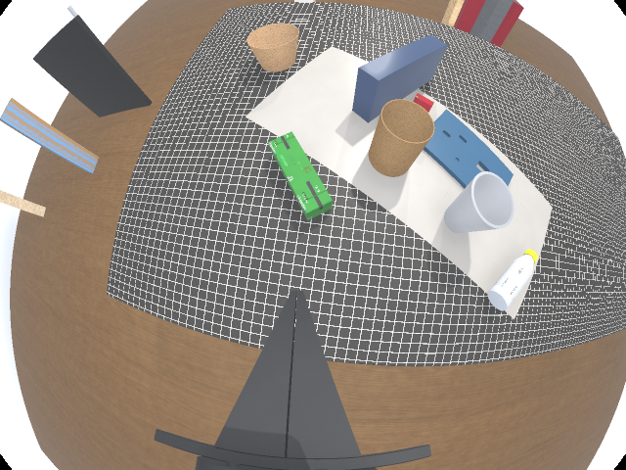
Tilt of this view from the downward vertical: 11 degrees
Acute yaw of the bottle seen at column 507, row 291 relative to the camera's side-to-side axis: 35 degrees
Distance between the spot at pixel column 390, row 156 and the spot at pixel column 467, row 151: 19.2 centimetres
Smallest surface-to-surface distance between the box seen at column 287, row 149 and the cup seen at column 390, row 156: 9.5 centimetres
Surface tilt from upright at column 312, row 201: 90 degrees
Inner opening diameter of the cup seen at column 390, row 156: 7.3 centimetres
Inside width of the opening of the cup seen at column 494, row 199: 7.0 centimetres
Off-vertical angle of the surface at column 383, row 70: 89 degrees
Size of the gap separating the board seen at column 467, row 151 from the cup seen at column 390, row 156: 2.5 centimetres
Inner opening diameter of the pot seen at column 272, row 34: 10.5 centimetres
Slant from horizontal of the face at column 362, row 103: 90 degrees
